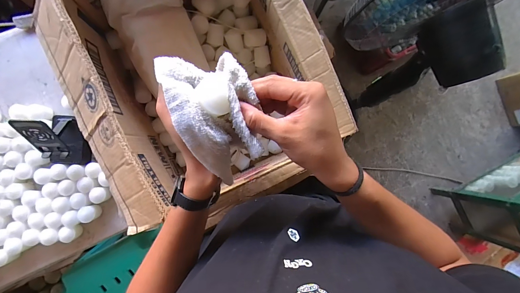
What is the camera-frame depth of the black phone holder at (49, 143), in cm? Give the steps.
Opposite edges: (8, 121), (91, 160)
Actual size parallel to the image plane ≈ 20.6 cm
Apparent size = sqrt((91 - 8)^2 + (160 - 121)^2) = 92 px
Focal length ≈ 250 px
Depth = focal length * actual size / apparent size = 250 * 20.6 / 92 = 56.0 cm
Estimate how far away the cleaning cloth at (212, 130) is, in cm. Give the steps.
Opposite edges: (180, 58), (226, 184)
Actual size parallel to the image plane ≈ 13.7 cm
Apparent size = sqrt((226 - 180)^2 + (184 - 58)^2) = 134 px
Depth = focal length * actual size / apparent size = 250 * 13.7 / 134 = 25.6 cm
